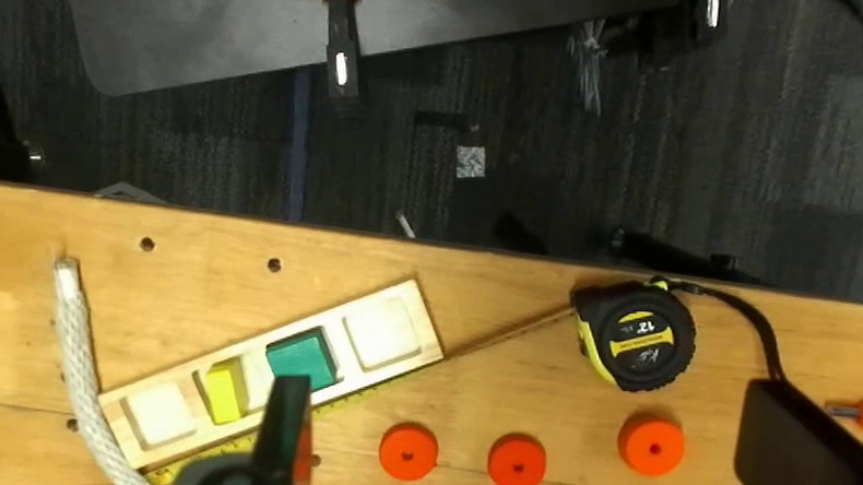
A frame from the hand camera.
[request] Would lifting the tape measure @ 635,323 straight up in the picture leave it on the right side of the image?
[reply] yes
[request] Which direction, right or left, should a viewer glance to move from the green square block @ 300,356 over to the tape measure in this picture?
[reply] right
